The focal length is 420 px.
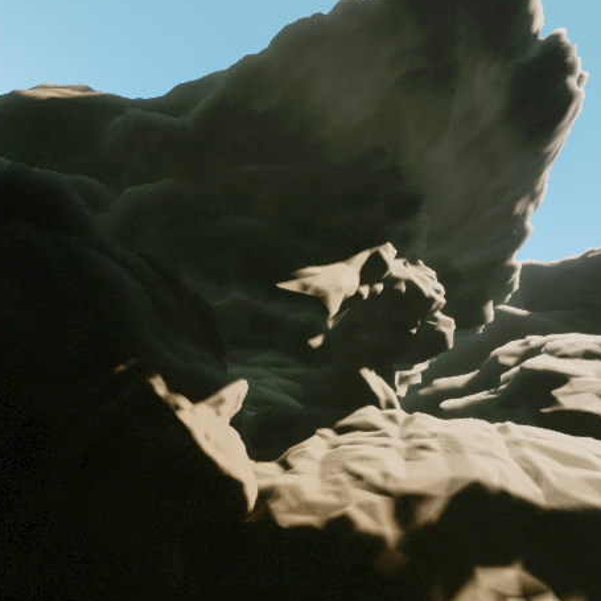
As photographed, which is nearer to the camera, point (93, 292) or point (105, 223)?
point (93, 292)

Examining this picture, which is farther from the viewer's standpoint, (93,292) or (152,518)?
(152,518)

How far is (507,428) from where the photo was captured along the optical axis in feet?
39.5

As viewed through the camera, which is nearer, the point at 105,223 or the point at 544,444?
the point at 544,444

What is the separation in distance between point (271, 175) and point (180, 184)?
3693 millimetres

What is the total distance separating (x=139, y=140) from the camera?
22.3 meters

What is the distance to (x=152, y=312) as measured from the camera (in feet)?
34.4

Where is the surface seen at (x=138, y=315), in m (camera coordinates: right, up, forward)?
(-3.58, -0.31, 9.31)

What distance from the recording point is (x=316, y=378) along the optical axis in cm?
1577

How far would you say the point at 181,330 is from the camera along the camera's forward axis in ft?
38.2

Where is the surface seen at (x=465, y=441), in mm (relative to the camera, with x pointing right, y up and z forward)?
(4140, -3536, 10728)

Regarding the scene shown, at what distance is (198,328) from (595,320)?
137 feet

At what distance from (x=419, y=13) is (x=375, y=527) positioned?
68.7 ft

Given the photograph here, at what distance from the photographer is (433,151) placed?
66.5 ft

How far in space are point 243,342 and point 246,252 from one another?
3.40m

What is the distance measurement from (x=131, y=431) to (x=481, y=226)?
25.1 meters

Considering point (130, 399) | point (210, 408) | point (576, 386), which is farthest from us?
point (576, 386)

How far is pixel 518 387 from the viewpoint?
18460mm

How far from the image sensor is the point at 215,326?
1384 cm

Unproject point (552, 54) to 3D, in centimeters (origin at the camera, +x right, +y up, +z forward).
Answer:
(1442, 1408, 2384)

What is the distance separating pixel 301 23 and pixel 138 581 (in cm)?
2439

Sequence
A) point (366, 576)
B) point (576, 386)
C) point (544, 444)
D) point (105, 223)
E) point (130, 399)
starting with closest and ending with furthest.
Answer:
point (366, 576) < point (130, 399) < point (544, 444) < point (105, 223) < point (576, 386)

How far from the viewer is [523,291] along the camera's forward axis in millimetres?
50734
